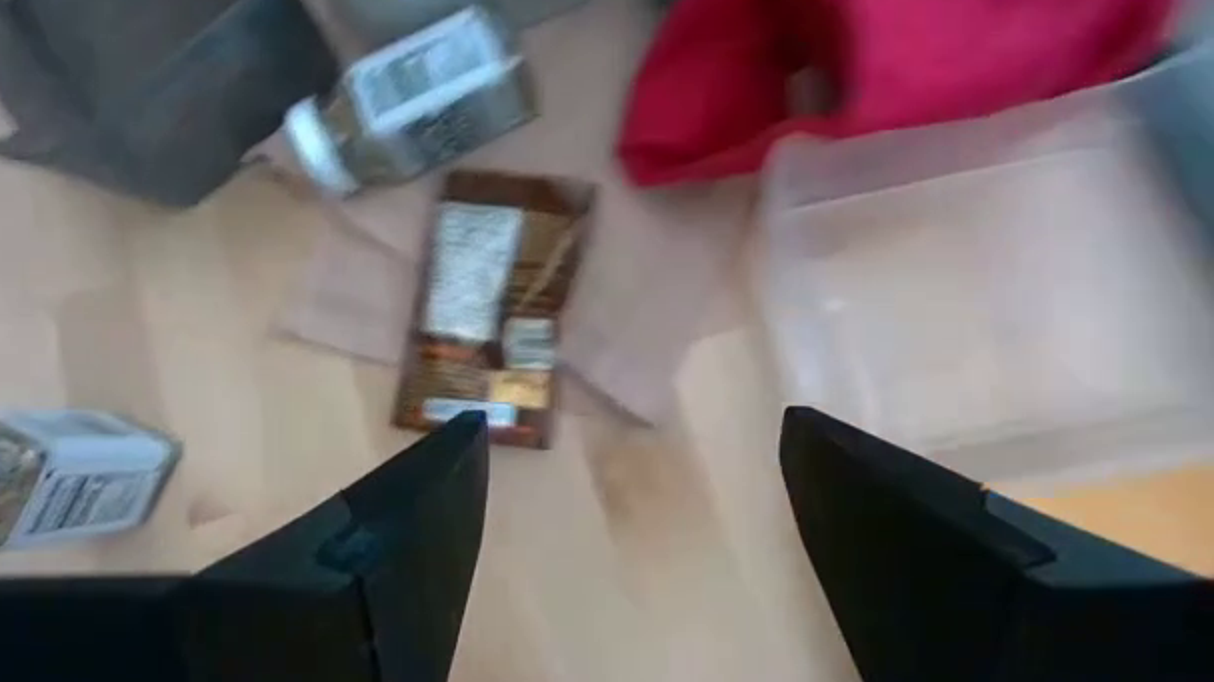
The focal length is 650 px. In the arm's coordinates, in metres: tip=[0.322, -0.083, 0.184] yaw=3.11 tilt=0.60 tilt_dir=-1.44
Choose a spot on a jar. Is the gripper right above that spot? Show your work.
Jar: pixel (47, 477)
Going straight down, the gripper lands at: (640, 467)
Offset right in the image ≈ -0.217 m
Offset up in the image ≈ -0.007 m
Image right, in the arm's axes = (cos(yaw), sin(yaw)) = (cos(3.11), sin(3.11)) = (-1.000, 0.032)
Image up, in the arm's axes = (-sin(yaw), cos(yaw)) = (-0.032, -1.000)
Move = offset right · image right + offset up · image up = -0.217 · (-1.000, 0.032) + (-0.007) · (-0.032, -1.000) = (0.217, 0.000) m
Goal = tip + move = (0.322, -0.083) + (0.217, 0.000) = (0.539, -0.083) m
Distance to move = √(0.217² + 0.000²) = 0.217 m
Lined up (within 0.02 m)? 0.217 ≥ 0.02, so no
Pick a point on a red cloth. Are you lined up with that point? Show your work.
Red cloth: pixel (941, 47)
Going straight down, the gripper lands at: (640, 467)
Offset right in the image ≈ 0.099 m
Offset up in the image ≈ 0.131 m
Image right, in the arm's axes = (cos(yaw), sin(yaw)) = (cos(3.11), sin(3.11)) = (-1.000, 0.032)
Image up, in the arm's axes = (-sin(yaw), cos(yaw)) = (-0.032, -1.000)
Move = offset right · image right + offset up · image up = 0.099 · (-1.000, 0.032) + 0.131 · (-0.032, -1.000) = (-0.103, -0.128) m
Goal = tip + move = (0.322, -0.083) + (-0.103, -0.128) = (0.219, -0.211) m
Distance to move = √((-0.103)² + (-0.128)²) = 0.164 m
Lined up (within 0.02 m)? 0.164 ≥ 0.02, so no
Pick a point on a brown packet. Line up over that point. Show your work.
Brown packet: pixel (509, 219)
Going straight down, the gripper lands at: (640, 467)
Offset right in the image ≈ -0.060 m
Offset up in the image ≈ 0.112 m
Image right, in the arm's axes = (cos(yaw), sin(yaw)) = (cos(3.11), sin(3.11)) = (-1.000, 0.032)
Image up, in the arm's axes = (-sin(yaw), cos(yaw)) = (-0.032, -1.000)
Move = offset right · image right + offset up · image up = -0.060 · (-1.000, 0.032) + 0.112 · (-0.032, -1.000) = (0.056, -0.114) m
Goal = tip + move = (0.322, -0.083) + (0.056, -0.114) = (0.378, -0.197) m
Distance to move = √(0.056² + (-0.114)²) = 0.127 m
Lined up before the move (within 0.02 m)? 0.127 ≥ 0.02, so no
